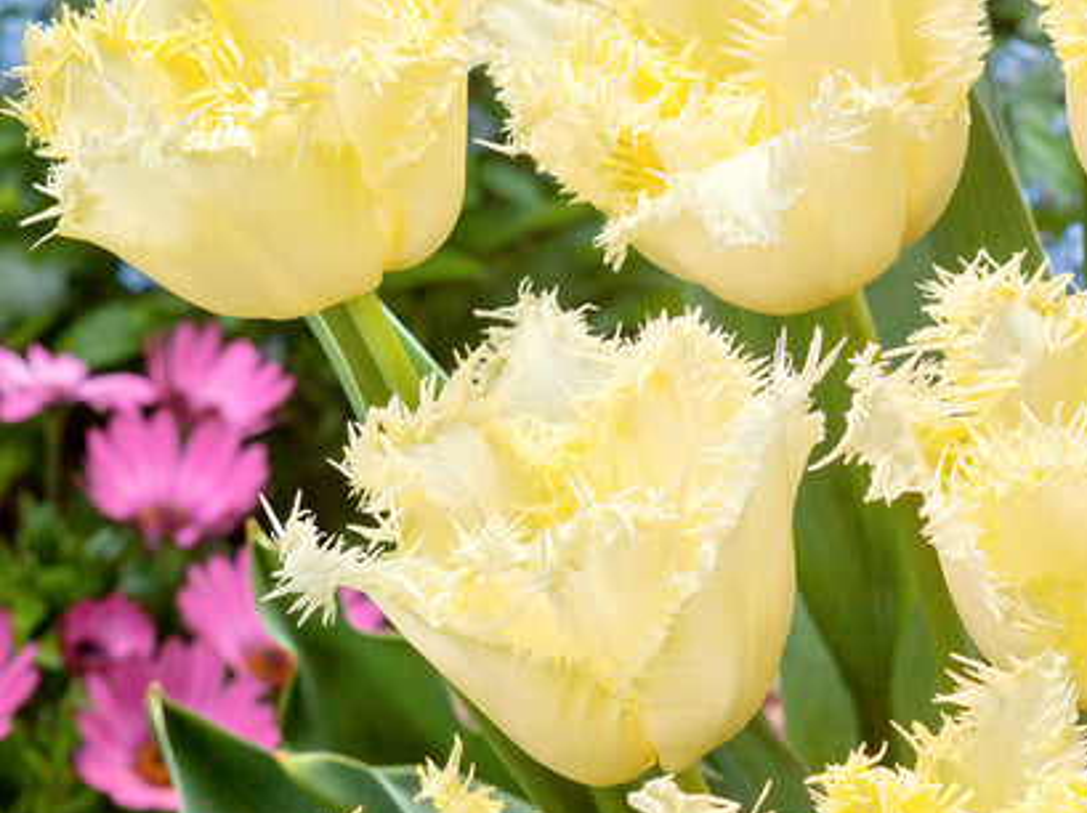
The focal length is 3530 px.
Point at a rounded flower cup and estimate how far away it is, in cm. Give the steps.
Position in the image: (583, 532)
Edges: (280, 532), (790, 538)
Span in pixels = √((790 - 280)² + (538 - 532)²) = 510 px
Actual span ≈ 6.7 cm
Distance = focal length · actual span / span in pixels = 3530 · 6.7 / 510 = 46.4 cm
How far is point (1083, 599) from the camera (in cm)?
45.5
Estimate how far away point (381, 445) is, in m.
0.47
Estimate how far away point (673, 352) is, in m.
0.47
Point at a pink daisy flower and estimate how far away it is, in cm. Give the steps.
Position in the image: (128, 726)
Edges: (75, 766), (251, 676)
Span in pixels = √((251 - 75)² + (766 - 676)²) = 198 px
Actual span ≈ 4.1 cm
Distance = focal length · actual span / span in pixels = 3530 · 4.1 / 198 = 73.1 cm
